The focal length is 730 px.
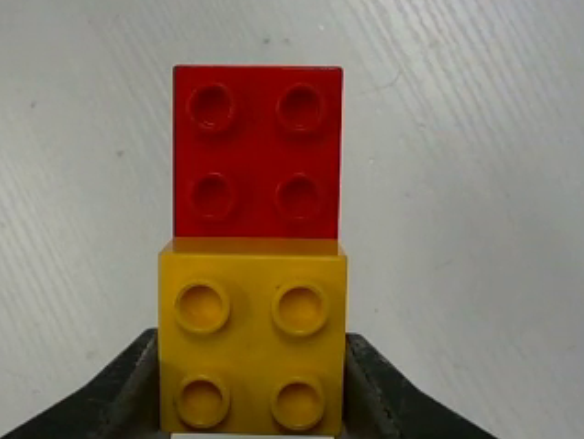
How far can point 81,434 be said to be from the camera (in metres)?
0.088

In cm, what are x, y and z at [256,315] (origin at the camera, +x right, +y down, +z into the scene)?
(-0.6, 1.6, 12.0)

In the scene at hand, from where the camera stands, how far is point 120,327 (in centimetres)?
26.7

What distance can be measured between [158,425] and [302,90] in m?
0.066

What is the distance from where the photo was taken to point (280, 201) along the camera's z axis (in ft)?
0.440

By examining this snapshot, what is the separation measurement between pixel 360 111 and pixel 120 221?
0.097 metres

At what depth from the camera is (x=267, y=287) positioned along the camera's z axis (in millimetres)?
119

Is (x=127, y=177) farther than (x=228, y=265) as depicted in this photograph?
Yes

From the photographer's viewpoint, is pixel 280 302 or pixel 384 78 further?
pixel 384 78

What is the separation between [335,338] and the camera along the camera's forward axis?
12.1 centimetres

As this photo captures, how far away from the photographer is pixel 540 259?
0.845ft

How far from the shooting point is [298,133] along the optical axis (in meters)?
0.133

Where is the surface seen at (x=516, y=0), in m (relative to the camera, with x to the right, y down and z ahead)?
(0.079, -0.077, 0.262)

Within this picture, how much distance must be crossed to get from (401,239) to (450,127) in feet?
0.142

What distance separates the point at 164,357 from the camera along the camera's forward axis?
12.0cm

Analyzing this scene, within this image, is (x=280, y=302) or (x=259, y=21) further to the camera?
(x=259, y=21)
